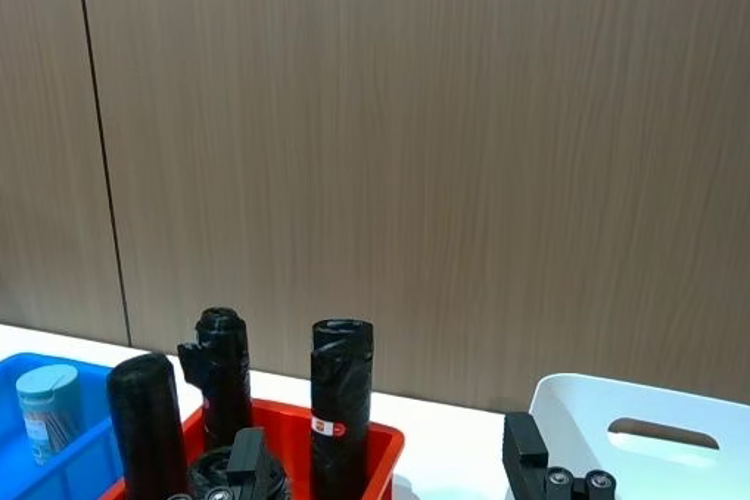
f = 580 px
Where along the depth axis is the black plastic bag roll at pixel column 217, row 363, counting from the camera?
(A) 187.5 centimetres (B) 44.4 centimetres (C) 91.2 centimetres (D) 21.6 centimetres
B
